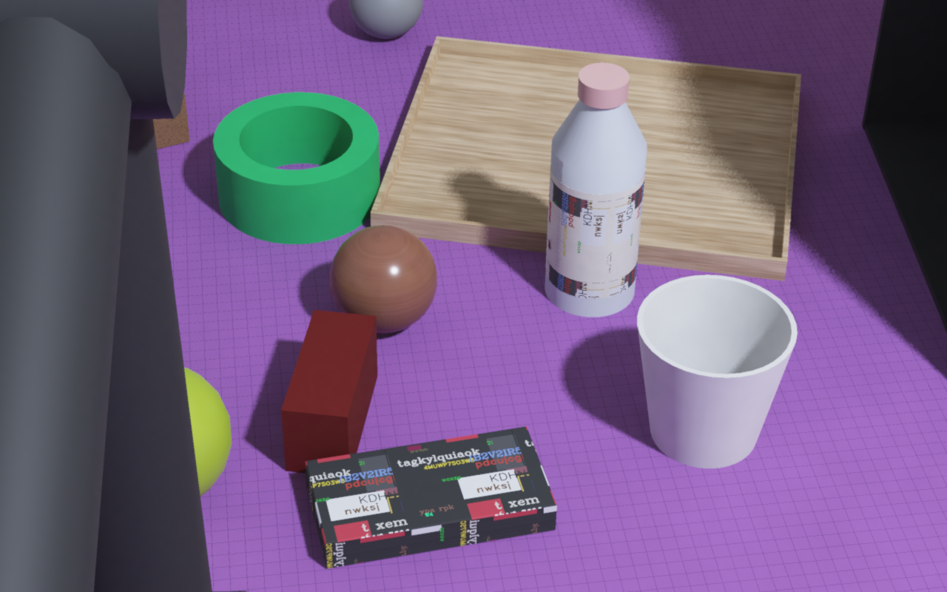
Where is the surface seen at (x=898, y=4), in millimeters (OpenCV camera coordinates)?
(293, -201, 1257)

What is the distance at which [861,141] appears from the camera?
1.310m

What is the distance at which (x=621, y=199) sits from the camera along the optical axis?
1.099m

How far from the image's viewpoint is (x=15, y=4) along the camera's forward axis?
1.647 ft

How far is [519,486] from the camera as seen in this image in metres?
1.007

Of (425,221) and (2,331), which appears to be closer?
(2,331)

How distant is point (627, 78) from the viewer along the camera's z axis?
1.073m

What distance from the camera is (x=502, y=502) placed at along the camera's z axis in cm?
99.8

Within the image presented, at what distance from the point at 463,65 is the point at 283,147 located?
0.588ft

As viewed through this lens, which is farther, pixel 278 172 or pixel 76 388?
pixel 278 172

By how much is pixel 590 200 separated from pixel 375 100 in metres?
0.299

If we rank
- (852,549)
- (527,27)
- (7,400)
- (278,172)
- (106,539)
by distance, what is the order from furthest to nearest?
(527,27) > (278,172) > (852,549) > (106,539) > (7,400)

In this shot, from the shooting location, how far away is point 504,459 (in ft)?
3.358

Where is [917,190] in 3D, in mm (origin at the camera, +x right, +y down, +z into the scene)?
(305, -73, 1255)

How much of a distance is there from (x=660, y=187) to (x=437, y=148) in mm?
161

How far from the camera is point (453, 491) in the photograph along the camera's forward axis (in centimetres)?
100.4

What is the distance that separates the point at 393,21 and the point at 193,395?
0.480 m
